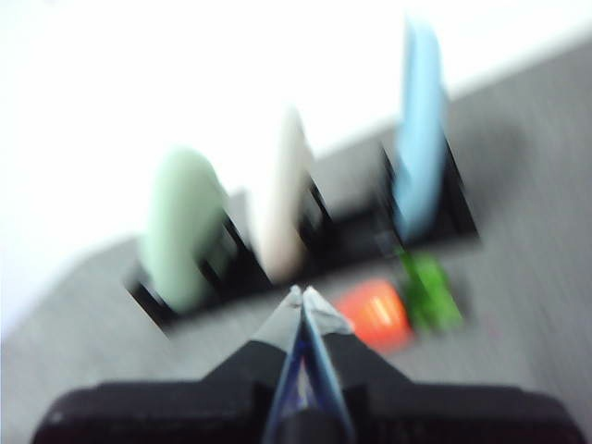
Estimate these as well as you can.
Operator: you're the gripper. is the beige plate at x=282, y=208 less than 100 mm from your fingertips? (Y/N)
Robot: N
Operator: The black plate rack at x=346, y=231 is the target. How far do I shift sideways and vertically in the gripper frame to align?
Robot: right by 56 mm, down by 135 mm
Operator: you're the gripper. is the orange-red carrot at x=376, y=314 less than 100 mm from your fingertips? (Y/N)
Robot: N
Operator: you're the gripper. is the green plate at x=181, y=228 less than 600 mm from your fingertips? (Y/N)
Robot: Y
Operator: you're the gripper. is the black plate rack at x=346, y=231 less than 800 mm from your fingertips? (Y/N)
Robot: Y
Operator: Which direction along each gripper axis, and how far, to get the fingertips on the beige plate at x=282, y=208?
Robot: left by 19 mm, down by 59 mm, forward by 256 mm
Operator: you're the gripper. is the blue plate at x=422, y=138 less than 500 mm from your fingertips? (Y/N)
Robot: Y
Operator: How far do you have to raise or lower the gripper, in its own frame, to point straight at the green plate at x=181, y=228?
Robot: down by 93 mm
